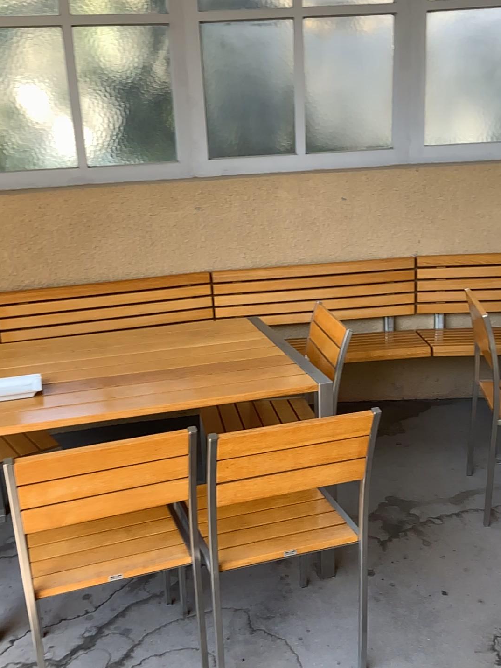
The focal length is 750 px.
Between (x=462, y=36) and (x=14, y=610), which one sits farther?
(x=462, y=36)

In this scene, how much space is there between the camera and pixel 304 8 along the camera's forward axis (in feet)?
12.4

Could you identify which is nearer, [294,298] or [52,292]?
[52,292]

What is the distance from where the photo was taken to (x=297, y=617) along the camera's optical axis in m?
2.39

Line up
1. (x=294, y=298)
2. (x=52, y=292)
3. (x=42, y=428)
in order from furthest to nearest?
(x=294, y=298)
(x=52, y=292)
(x=42, y=428)

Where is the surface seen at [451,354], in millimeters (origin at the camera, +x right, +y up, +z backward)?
(996, -105, -3701)

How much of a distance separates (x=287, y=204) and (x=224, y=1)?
1039mm

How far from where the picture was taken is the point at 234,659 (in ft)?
7.24

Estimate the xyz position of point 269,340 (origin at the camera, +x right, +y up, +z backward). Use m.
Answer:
(0.08, -0.03, -3.25)

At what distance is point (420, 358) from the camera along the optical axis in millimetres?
3858

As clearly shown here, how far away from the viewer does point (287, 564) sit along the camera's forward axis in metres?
2.67

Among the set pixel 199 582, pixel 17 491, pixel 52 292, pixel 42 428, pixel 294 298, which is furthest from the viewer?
pixel 294 298

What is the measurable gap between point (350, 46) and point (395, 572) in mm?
2637

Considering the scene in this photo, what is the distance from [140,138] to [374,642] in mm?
2686

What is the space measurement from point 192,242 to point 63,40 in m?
1.14

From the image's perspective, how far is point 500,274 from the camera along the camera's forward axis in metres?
3.94

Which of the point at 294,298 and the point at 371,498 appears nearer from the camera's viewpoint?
the point at 371,498

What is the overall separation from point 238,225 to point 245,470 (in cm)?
227

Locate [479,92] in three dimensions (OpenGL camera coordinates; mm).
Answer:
(1180, 1243, -3906)

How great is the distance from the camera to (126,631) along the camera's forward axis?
2.34 meters

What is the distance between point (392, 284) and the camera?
13.1ft

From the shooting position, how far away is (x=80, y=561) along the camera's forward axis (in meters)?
1.97

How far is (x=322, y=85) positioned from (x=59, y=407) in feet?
7.94
